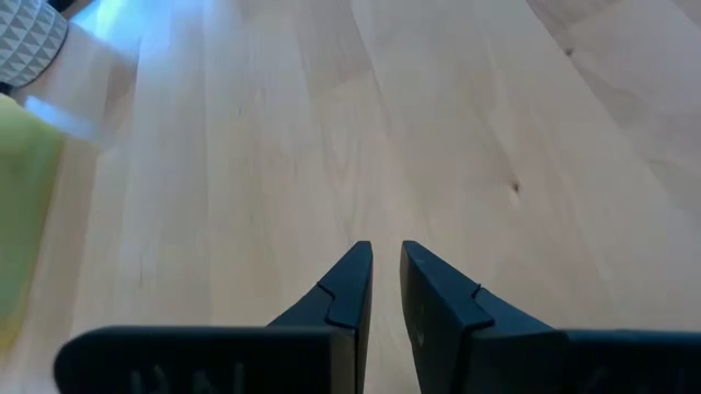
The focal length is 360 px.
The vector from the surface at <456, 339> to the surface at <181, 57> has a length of 37.6 cm.
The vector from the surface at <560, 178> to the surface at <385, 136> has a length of 9.4 cm.
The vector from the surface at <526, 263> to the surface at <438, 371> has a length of 9.5 cm.
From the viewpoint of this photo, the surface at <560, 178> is 15.9 cm away.
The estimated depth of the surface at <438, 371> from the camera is 7.6 cm.
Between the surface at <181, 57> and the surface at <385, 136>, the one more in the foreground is the surface at <385, 136>.
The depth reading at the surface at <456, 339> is 6.6 cm.
